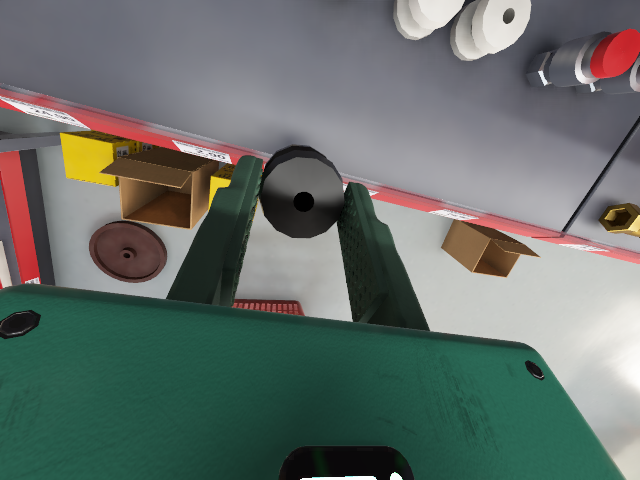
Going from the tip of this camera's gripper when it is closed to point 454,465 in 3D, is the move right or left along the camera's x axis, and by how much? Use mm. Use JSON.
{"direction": "right", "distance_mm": 30}

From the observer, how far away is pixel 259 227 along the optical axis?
1047 millimetres

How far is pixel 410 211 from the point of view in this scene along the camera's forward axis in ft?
3.633

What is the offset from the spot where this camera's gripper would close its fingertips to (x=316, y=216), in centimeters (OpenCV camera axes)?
(0.8, 2.2, -1.7)

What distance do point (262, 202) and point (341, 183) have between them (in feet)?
0.124

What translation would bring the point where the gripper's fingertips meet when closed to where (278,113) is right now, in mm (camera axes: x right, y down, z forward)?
(-30, -86, 102)

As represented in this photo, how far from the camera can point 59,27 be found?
199 millimetres

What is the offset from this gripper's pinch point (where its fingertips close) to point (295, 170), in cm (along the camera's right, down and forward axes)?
(-0.1, 0.3, -2.7)

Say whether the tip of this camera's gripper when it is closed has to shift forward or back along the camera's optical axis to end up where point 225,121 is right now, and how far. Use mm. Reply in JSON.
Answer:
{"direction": "forward", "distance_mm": 99}

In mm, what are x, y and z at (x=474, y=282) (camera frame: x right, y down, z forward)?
(792, 218, 1326)

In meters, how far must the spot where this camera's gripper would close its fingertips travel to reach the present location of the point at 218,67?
0.161

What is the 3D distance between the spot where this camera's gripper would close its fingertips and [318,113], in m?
0.138

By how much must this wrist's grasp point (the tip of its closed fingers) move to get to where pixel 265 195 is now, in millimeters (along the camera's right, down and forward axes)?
(-15, 13, -23)

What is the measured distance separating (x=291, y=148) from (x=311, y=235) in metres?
0.050

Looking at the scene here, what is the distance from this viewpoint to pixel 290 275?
3.810 ft

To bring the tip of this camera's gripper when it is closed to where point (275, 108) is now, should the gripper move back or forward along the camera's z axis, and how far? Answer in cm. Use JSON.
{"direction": "forward", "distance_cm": 10.0}

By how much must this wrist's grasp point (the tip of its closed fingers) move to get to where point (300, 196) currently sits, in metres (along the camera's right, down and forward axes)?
(-0.001, 0.009, 0.005)

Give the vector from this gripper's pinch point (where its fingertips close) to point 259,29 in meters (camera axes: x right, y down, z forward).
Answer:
(-0.041, -0.142, 0.074)

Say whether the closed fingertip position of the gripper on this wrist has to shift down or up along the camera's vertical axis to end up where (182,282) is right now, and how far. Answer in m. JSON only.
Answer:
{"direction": "down", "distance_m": 0.044}

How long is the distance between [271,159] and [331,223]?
0.166 ft
